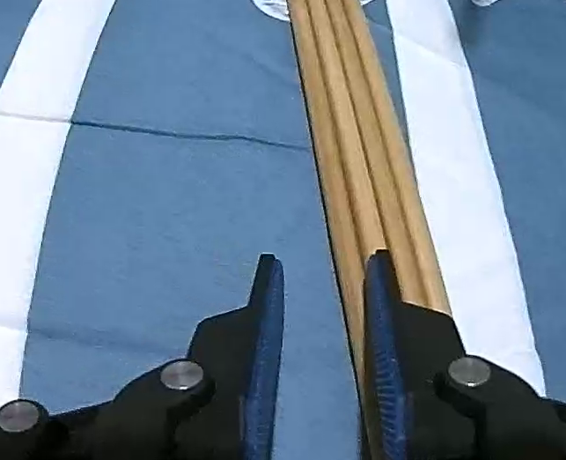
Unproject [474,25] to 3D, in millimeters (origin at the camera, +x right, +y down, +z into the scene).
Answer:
(80, -84, 205)

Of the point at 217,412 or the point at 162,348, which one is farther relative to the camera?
the point at 162,348

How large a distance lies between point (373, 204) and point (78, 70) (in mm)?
104

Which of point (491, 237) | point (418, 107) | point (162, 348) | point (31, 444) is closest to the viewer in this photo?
point (31, 444)

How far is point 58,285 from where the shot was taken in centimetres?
13.2

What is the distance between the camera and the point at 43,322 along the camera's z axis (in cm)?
12.7

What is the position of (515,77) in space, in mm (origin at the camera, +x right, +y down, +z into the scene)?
(91, -57, 193)

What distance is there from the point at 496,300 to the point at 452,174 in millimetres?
44

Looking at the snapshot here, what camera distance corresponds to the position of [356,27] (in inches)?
7.29

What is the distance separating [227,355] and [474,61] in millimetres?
158

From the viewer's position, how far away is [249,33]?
0.183 meters

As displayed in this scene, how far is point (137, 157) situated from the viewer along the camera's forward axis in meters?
0.153

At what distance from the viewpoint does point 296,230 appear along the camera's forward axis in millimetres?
150

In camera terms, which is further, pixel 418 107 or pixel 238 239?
pixel 418 107

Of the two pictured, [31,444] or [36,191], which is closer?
[31,444]

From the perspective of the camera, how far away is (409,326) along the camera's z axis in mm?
97

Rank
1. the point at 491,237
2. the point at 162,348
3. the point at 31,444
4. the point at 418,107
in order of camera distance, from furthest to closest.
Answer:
the point at 418,107
the point at 491,237
the point at 162,348
the point at 31,444

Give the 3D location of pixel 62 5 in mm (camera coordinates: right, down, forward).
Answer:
(-83, -79, 177)

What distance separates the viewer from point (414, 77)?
0.605 ft

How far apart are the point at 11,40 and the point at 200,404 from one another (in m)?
0.150

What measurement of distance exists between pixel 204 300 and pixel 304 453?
4.5 cm

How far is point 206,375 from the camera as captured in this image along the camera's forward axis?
0.275 feet

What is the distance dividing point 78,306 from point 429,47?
6.03 inches
